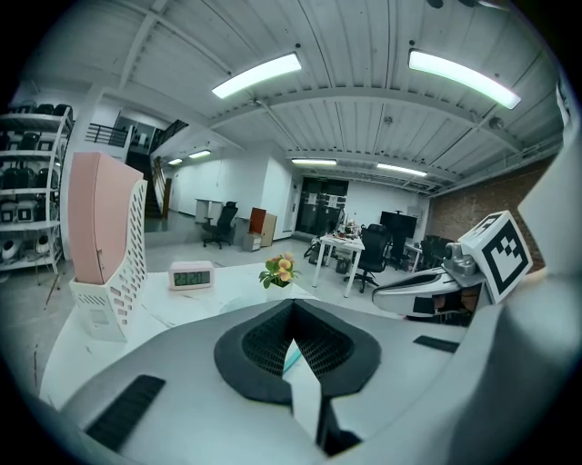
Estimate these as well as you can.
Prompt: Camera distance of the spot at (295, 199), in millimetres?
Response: Close to 4716 millimetres.

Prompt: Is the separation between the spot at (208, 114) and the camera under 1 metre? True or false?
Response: False

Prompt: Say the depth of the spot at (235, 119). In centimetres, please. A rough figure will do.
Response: Roughly 205 centimetres from the viewpoint.

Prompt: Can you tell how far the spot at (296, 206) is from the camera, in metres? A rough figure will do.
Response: Roughly 4.84 metres from the viewpoint.

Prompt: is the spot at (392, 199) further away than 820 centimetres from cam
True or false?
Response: False

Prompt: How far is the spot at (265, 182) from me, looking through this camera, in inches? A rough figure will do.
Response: It's roughly 128 inches from the lens.

